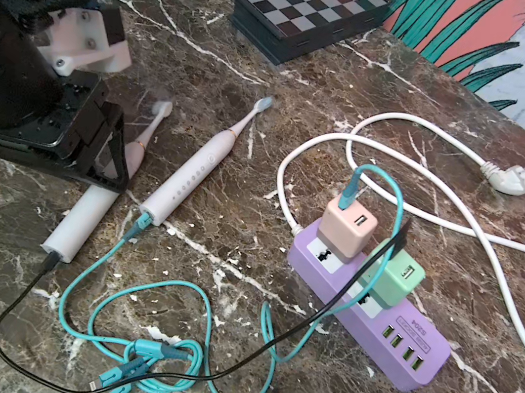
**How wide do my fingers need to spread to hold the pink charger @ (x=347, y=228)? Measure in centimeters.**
4.3 cm, roughly.

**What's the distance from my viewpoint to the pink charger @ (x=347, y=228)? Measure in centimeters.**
Roughly 26.8 cm.

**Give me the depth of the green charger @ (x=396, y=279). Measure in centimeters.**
Roughly 25.3 cm from the viewpoint.

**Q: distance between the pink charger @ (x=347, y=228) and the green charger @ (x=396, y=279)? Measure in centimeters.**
My estimate is 5.2 cm.

